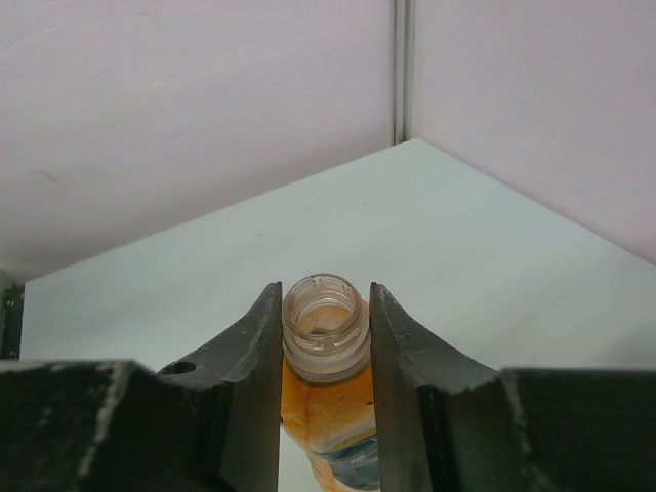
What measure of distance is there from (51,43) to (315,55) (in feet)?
1.21

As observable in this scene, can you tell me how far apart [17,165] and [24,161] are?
10 millimetres

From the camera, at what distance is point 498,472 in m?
0.04

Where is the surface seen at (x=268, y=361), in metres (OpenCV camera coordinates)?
(-0.016, 0.029, 0.101)

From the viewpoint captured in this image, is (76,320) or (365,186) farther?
(365,186)

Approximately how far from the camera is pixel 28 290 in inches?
21.98

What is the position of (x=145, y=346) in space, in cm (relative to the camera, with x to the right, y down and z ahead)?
(-21.7, 11.4, 46.2)

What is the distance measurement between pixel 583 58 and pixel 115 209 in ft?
2.26

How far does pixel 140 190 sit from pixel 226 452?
66.0 cm

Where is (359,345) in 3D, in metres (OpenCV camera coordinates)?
(0.010, 0.035, 0.143)

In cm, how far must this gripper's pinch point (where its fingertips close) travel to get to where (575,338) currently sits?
37.8

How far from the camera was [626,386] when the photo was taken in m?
0.03

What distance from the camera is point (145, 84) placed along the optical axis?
0.57 metres

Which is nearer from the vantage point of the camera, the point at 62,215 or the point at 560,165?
the point at 560,165

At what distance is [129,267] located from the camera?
57.7cm

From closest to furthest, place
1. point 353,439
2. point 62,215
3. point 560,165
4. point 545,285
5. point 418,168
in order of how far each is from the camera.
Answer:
1. point 353,439
2. point 545,285
3. point 560,165
4. point 62,215
5. point 418,168

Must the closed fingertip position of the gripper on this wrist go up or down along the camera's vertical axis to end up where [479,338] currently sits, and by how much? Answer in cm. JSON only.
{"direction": "down", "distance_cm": 8.0}

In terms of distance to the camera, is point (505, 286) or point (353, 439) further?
point (505, 286)

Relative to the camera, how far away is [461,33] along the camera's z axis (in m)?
0.61

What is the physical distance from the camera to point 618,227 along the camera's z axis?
20.06 inches

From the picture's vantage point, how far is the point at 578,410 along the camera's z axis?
32 mm

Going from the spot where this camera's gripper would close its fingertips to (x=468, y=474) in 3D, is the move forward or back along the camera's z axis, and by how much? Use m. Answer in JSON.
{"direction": "back", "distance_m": 0.100}

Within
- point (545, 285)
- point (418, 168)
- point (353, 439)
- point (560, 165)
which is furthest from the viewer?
point (418, 168)

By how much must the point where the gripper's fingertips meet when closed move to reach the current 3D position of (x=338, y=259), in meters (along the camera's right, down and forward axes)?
(0.010, -0.001, 0.395)

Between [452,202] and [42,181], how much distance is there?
60.5 centimetres

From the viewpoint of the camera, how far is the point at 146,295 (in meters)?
0.53

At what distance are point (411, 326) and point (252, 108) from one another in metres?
0.63
